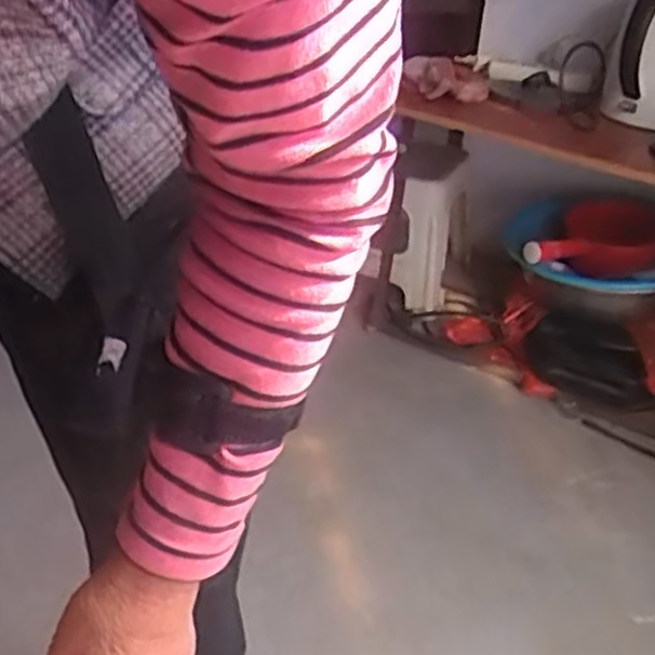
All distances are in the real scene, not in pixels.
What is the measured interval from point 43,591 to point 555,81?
1.082 metres

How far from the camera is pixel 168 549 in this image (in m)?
0.389

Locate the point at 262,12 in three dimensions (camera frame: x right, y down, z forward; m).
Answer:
(-0.020, -0.098, 0.264)

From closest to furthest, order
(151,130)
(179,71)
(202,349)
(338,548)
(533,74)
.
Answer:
(179,71), (202,349), (151,130), (338,548), (533,74)

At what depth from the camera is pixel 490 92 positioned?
1452 millimetres

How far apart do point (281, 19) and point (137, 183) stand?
0.707ft

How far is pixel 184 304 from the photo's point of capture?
15.09 inches

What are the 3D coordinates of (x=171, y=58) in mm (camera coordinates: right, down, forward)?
(-53, -92, 293)

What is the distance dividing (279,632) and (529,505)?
0.416m

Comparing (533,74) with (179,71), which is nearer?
(179,71)

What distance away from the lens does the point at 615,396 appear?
1.276 metres

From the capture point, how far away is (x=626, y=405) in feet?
4.156

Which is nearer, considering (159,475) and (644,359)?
(159,475)

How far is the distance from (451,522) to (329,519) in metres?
0.174

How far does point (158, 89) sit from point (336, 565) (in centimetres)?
75.6

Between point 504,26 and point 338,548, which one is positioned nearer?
point 338,548

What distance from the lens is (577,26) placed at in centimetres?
134.6

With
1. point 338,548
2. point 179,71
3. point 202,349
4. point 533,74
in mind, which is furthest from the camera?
point 533,74

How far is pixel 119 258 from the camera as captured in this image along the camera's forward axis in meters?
0.455

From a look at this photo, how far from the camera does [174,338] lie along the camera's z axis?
0.392 metres

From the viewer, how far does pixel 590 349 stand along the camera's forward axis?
1.340 m

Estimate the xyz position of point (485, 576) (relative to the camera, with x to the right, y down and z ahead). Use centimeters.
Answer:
(21.0, 33.2, 105.7)

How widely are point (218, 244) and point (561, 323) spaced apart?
3.737 ft
